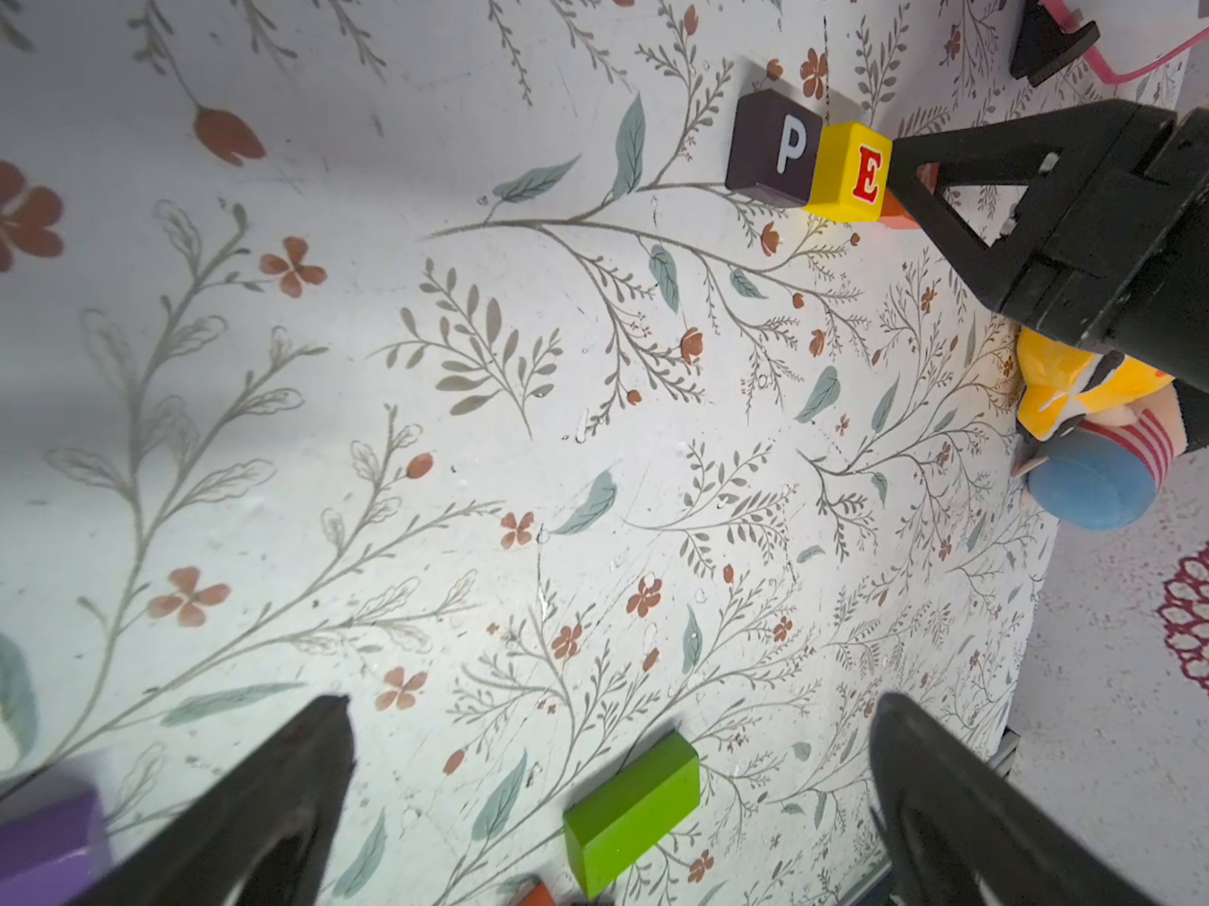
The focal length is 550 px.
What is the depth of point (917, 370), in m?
0.305
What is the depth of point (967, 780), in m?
0.068
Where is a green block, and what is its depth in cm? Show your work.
Position in the image: (636, 810)
Opposite edges: (605, 779), (657, 843)
Size in the image = sqrt((657 - 605)**2 + (843 - 779)**2) = 82 px
Actual size ~ 3.5 cm
Depth = focal length * actual size / size in the image = 550 * 3.5 / 82 = 23.5 cm
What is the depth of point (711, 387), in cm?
21.2
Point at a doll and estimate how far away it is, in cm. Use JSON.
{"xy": [1091, 436], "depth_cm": 39.4}
